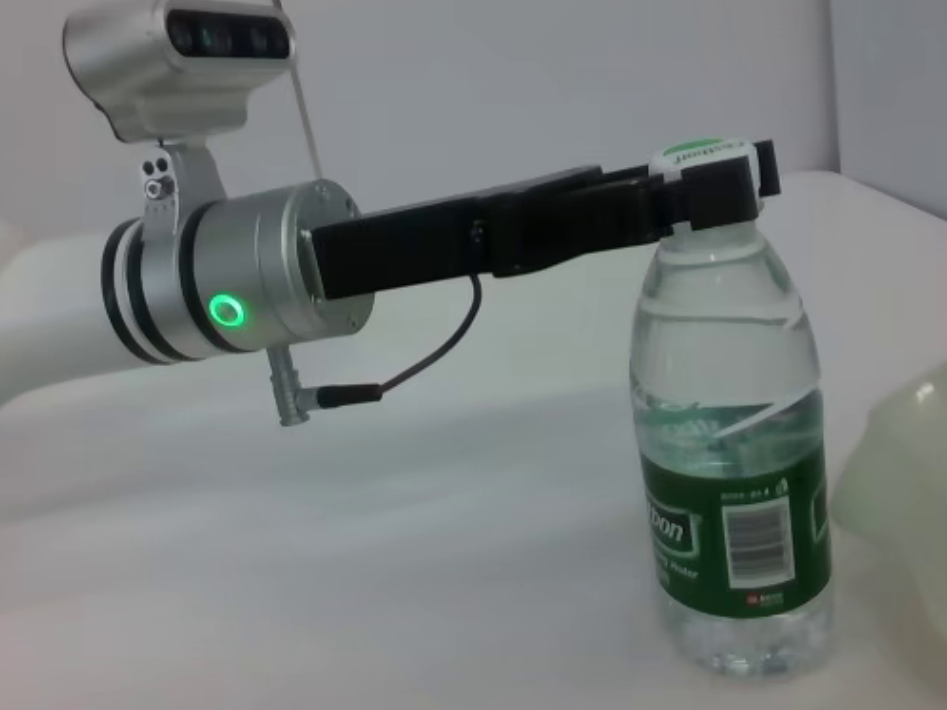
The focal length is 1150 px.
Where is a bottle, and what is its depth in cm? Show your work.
Pixel: (725, 370)
Endpoints: (642, 456), (822, 442)
Apparent size = √((822 − 642)² + (456 − 442)²) = 181 px
Physical size ≈ 5.6 cm
Distance from the camera = focal length × physical size / apparent size = 1150 × 5.6 / 181 = 35.6 cm
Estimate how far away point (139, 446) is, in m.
0.620
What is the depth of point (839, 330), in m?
0.606
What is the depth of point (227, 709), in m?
0.420
